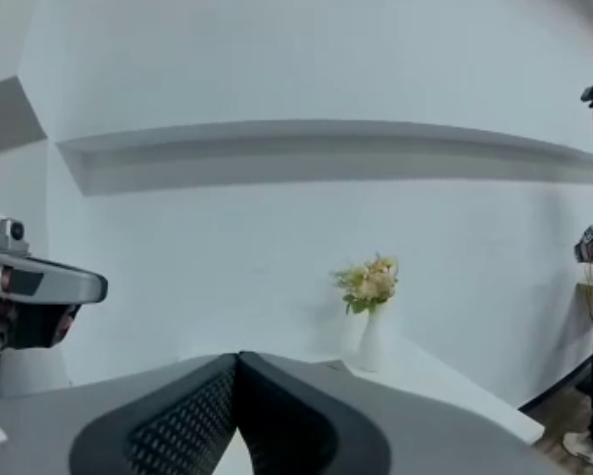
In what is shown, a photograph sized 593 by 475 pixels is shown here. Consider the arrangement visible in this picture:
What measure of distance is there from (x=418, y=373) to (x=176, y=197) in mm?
911

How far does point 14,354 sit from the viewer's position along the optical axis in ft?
1.565

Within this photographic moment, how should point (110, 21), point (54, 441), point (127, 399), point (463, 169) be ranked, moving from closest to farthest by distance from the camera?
point (54, 441) → point (127, 399) → point (110, 21) → point (463, 169)

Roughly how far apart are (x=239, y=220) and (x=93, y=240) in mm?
514

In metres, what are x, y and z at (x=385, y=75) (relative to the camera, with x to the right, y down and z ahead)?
(0.301, -0.510, 0.762)

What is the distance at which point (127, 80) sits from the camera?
0.582 meters

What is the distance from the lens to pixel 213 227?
2.656ft

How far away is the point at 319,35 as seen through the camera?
0.709m

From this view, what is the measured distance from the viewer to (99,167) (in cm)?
71.5

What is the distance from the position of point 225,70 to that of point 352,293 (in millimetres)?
736

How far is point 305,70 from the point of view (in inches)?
27.60

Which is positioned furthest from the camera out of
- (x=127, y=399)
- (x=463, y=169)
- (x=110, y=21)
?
(x=463, y=169)

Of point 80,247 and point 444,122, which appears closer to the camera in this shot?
point 80,247

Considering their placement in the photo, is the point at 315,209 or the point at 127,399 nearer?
the point at 127,399

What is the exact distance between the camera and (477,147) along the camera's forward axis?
1.042 meters

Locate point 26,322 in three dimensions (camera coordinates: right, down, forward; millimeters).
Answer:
(-243, 84, 157)

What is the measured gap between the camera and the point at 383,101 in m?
0.760

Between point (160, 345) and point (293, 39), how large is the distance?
1.088 metres

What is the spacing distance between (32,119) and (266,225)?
0.788 m

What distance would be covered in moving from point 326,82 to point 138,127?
0.560 meters

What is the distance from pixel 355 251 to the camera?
919 mm

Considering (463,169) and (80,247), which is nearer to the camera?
(80,247)

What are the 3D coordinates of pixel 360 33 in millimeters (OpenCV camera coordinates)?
(239, -664, 743)
